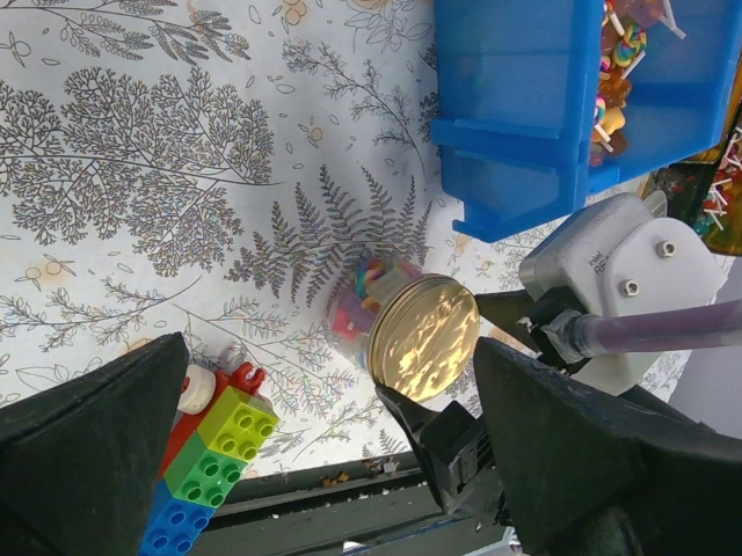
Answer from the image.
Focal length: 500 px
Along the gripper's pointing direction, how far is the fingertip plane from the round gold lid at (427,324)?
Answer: about 9.1 cm
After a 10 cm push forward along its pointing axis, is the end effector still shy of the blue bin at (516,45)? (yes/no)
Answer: yes
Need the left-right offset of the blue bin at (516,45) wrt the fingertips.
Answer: right by 9.9 cm
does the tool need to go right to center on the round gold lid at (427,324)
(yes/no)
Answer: yes
